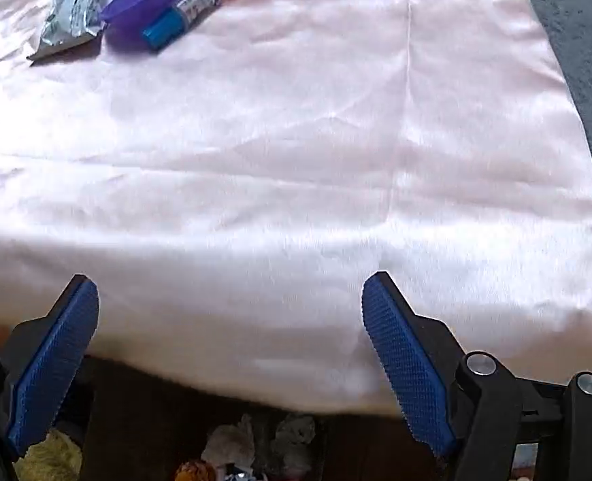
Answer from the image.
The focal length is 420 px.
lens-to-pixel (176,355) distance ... 17 cm.
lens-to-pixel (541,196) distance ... 16 cm.
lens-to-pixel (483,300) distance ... 15 cm.
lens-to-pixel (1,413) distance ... 6 cm.
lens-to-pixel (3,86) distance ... 25 cm.
